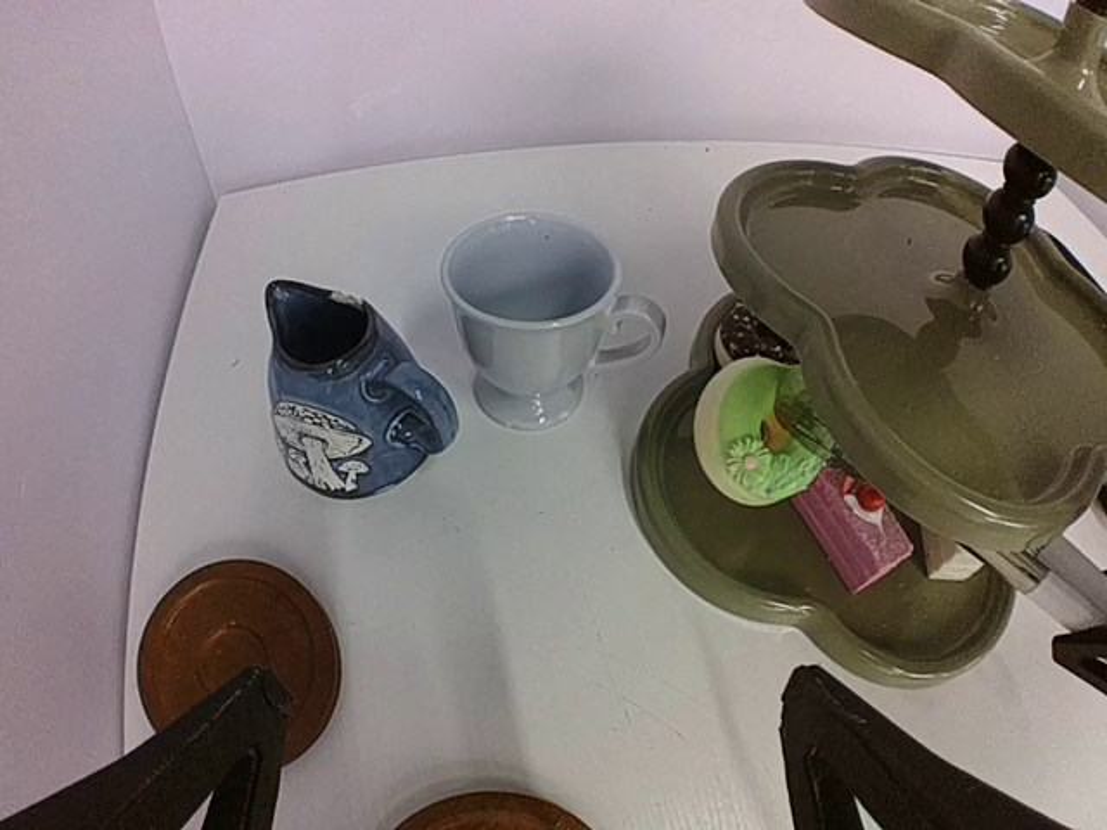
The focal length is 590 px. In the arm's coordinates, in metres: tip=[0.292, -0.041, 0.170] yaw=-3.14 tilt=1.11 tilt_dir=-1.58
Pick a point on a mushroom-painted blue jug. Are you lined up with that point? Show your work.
Mushroom-painted blue jug: at (358, 415)
Spot straight below the gripper: (523, 764)
Error right in the image ≈ -0.081 m
Error up in the image ≈ 0.146 m
Image right, in the arm's axes = (cos(yaw), sin(yaw)) = (cos(-3.14), sin(-3.14)) = (-1.000, -0.002)
Image up, in the arm's axes = (-sin(yaw), cos(yaw)) = (0.002, -1.000)
Move = error right × image right + error up × image up = -0.081 × (-1.000, -0.002) + 0.146 × (0.002, -1.000) = (0.081, -0.146) m
Goal = tip + move = (0.292, -0.041) + (0.081, -0.146) = (0.373, -0.187) m
Distance to move = √(0.081² + (-0.146)²) = 0.167 m
Lined up (within 0.02 m)? 0.167 ≥ 0.02, so no
